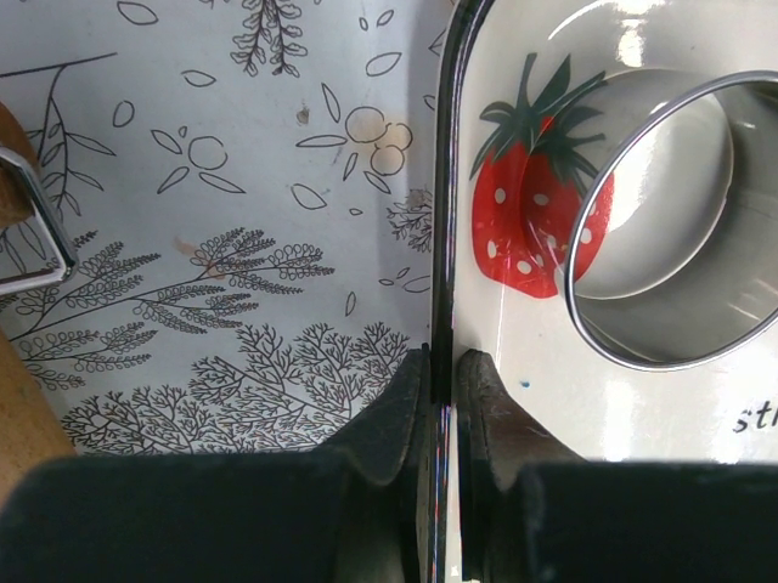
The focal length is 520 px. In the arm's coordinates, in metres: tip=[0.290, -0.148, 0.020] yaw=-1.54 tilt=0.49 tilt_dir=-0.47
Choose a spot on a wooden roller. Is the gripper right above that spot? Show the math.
Wooden roller: at (4, 436)
Spot straight below the gripper: (445, 347)
Offset right in the image ≈ -0.106 m
Offset up in the image ≈ 0.003 m
Image right, in the arm's axes = (cos(yaw), sin(yaw)) = (cos(-1.54), sin(-1.54)) = (0.031, -1.000)
Image up, in the arm's axes = (-sin(yaw), cos(yaw)) = (1.000, 0.031)
Move = offset right × image right + offset up × image up = -0.106 × (0.031, -1.000) + 0.003 × (1.000, 0.031) = (0.000, 0.106) m
New position = tip + move = (0.290, -0.148) + (0.000, 0.106) = (0.290, -0.042) m
Distance to move = √(0.000² + 0.106²) = 0.106 m
Lined up (within 0.02 m)? 0.106 ≥ 0.02, so no
